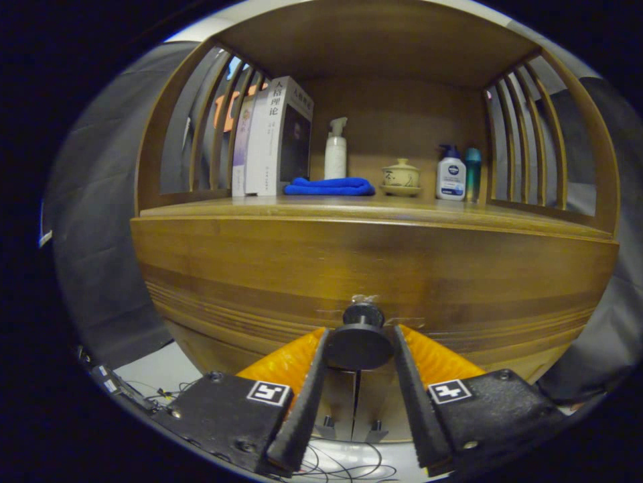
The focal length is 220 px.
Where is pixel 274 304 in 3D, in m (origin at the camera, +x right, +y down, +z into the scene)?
(-0.035, 0.050, 0.146)

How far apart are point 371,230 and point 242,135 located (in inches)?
13.87

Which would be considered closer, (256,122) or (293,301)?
(293,301)

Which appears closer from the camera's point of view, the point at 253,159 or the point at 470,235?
the point at 470,235

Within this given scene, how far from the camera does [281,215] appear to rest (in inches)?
5.20

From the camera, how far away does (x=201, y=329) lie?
0.592 ft

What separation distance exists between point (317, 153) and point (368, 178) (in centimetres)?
13.6

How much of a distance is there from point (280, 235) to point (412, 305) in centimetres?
9.7

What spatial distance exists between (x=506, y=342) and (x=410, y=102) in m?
0.55

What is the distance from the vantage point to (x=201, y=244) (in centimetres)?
15.2

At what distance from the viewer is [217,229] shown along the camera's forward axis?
0.14 metres

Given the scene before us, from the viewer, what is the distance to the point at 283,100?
0.29m

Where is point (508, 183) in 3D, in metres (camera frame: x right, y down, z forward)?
(0.348, -0.134, 0.280)

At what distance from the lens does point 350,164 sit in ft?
1.48

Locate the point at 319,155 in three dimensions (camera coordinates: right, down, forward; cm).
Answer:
(-1.1, -22.5, 46.3)

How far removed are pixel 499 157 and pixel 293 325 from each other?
20.04 inches

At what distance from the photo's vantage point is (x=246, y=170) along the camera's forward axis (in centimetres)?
34.5

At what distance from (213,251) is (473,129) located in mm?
562

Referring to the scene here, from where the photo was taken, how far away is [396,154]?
41.9 cm

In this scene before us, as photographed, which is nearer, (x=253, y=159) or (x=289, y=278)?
(x=289, y=278)

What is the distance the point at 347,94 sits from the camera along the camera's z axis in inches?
15.86
